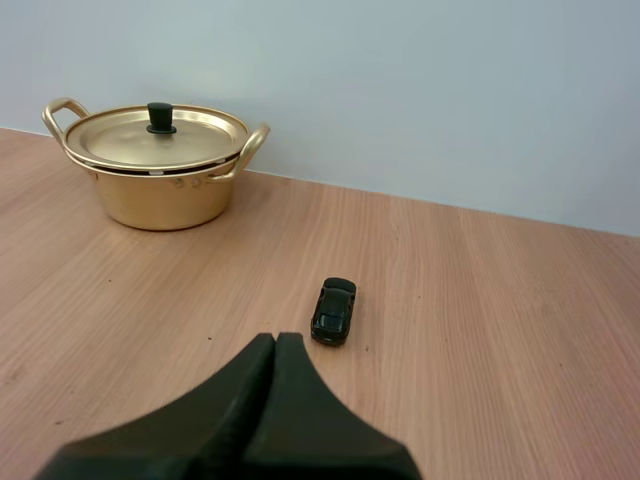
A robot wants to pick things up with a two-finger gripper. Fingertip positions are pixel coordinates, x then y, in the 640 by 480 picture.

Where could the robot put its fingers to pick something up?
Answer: [[302, 307], [365, 321]]

